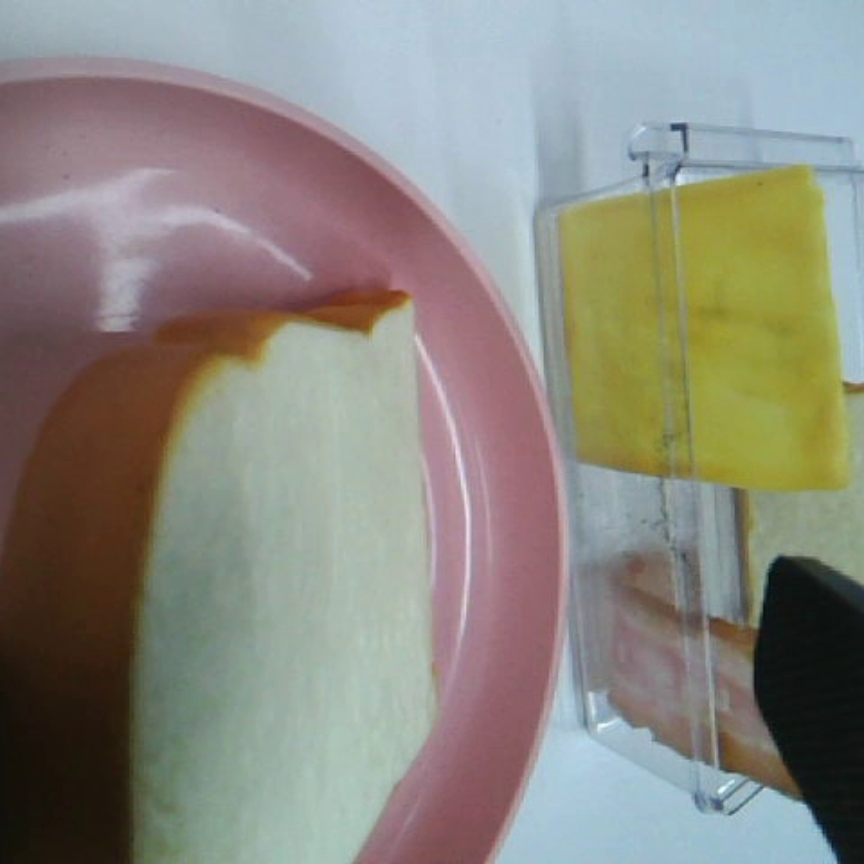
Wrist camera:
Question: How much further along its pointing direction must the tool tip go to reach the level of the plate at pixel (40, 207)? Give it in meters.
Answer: 0.066 meters.

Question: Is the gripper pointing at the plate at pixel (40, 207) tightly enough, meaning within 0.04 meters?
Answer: No.

